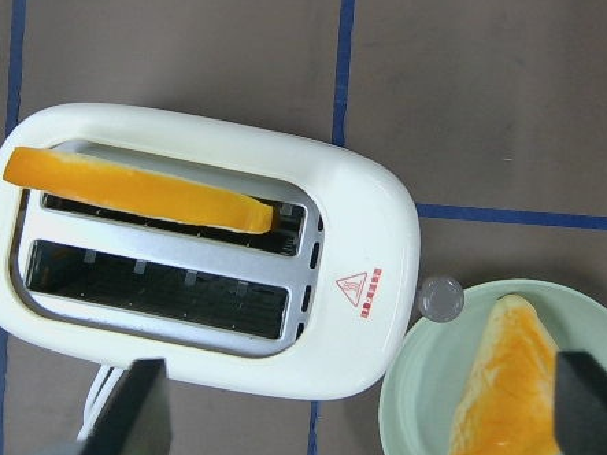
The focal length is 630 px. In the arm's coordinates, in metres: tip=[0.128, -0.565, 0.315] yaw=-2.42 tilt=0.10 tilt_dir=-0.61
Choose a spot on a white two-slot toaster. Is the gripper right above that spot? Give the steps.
White two-slot toaster: pixel (293, 310)
Where the gripper would land: (343, 261)
Error right in the image ~ -0.025 m
Error up in the image ~ -0.024 m
Image right, in the arm's axes = (cos(yaw), sin(yaw)) = (cos(-2.42), sin(-2.42)) = (-0.751, -0.661)
Image up, in the arm's axes = (-sin(yaw), cos(yaw)) = (0.661, -0.751)
Move = error right * image right + error up * image up = -0.025 * (-0.751, -0.661) + (-0.024) * (0.661, -0.751) = (0.003, 0.035) m
Target = tip + move = (0.128, -0.565) + (0.003, 0.035) = (0.131, -0.530) m
Distance to move = sqrt(0.003**2 + 0.035**2) = 0.035 m
Lined up (within 0.02 m)? 0.035 >= 0.02, so no
